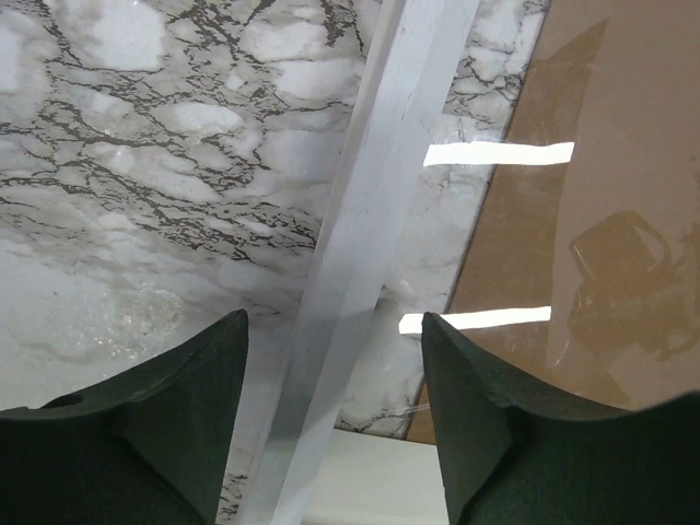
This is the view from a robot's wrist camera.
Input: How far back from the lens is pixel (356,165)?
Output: 14 cm
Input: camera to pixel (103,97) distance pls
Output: 13 cm
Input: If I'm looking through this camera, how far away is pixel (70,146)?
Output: 13 cm
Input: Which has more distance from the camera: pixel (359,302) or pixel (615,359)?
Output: pixel (615,359)
